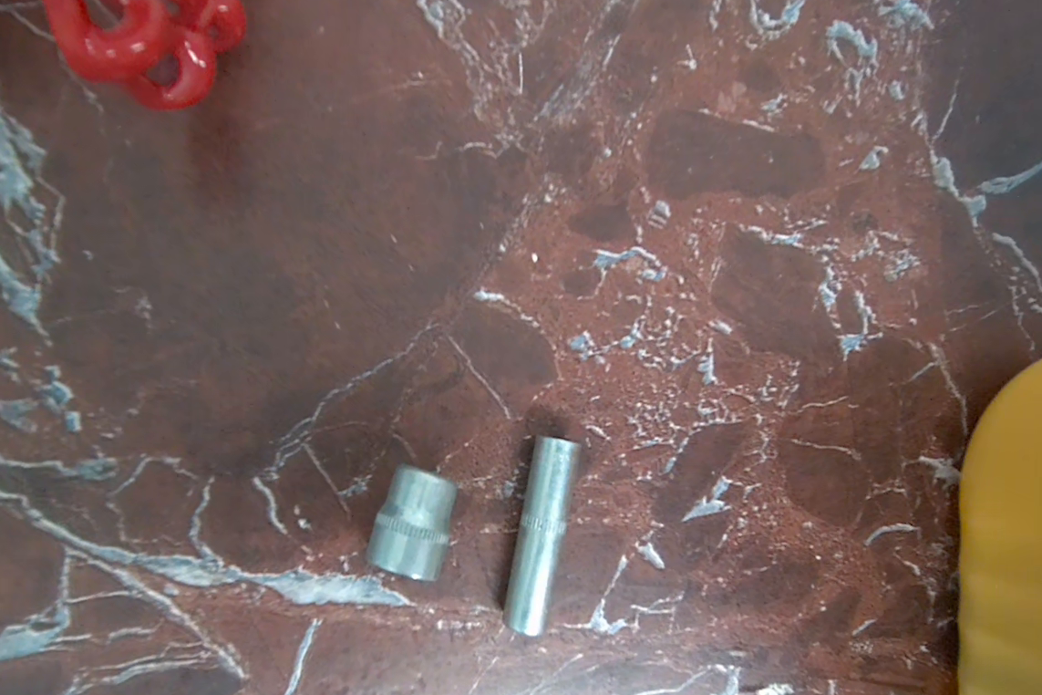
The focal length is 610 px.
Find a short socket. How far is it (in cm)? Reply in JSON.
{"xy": [409, 537], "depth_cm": 14.1}
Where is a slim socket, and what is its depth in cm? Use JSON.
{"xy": [555, 453], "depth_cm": 15.3}
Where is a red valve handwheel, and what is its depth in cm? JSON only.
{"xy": [136, 43], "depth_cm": 10.5}
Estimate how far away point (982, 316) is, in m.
0.186
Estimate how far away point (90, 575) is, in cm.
14.5
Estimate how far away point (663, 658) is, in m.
0.172
